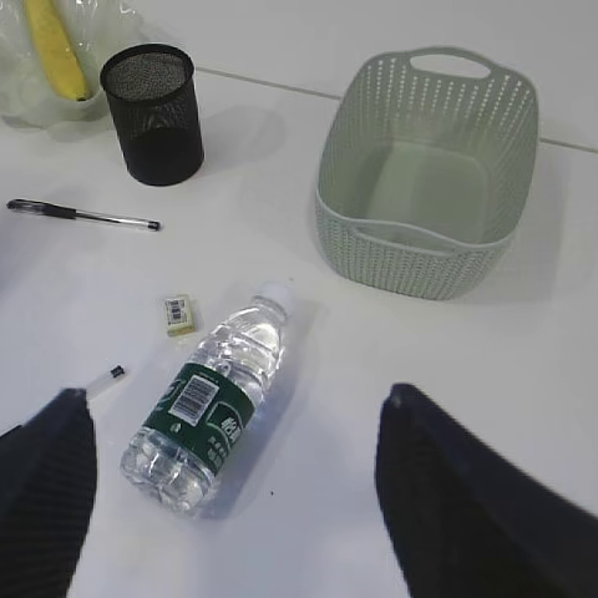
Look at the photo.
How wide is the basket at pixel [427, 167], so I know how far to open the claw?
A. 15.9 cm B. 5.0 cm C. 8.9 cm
A. 15.9 cm
